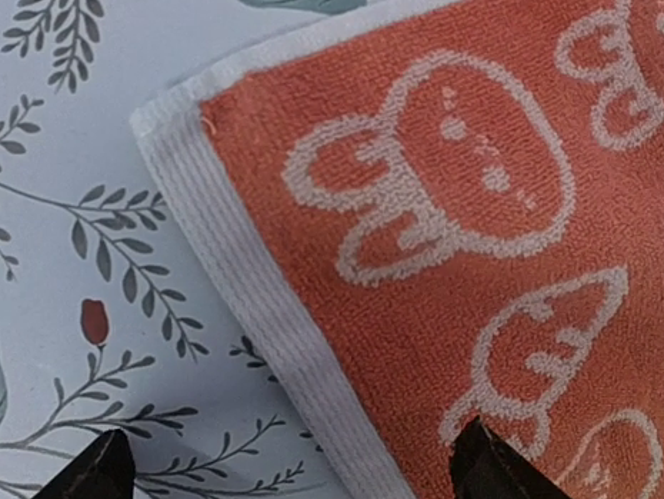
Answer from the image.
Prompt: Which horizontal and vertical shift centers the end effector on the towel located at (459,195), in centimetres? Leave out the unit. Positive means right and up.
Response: (+3.6, +4.6)

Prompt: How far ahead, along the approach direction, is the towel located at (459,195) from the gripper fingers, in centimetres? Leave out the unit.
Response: 2.9

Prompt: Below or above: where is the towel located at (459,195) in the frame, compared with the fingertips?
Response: above

